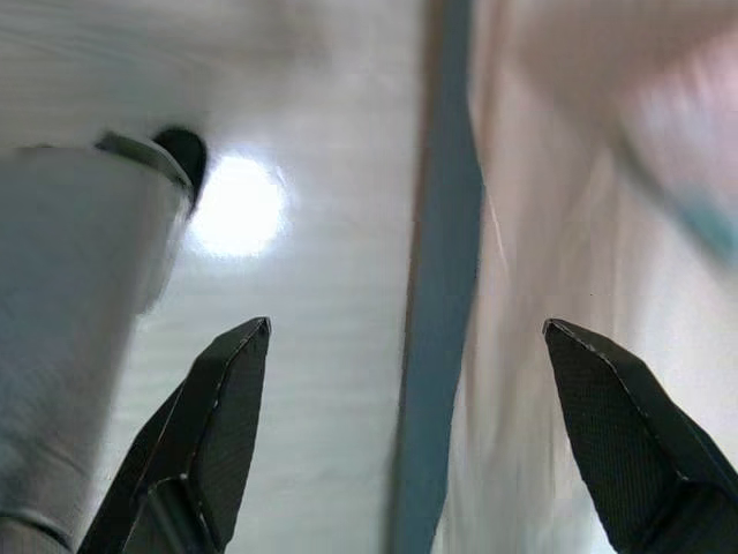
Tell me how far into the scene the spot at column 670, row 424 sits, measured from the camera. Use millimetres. 75 mm
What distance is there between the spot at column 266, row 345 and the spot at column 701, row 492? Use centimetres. 8.5 cm
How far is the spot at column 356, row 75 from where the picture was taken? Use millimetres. 530 mm
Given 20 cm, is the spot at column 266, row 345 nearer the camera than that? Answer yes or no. yes
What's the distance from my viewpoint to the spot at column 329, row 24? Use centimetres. 50.5 cm
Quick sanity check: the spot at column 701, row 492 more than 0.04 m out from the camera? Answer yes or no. yes
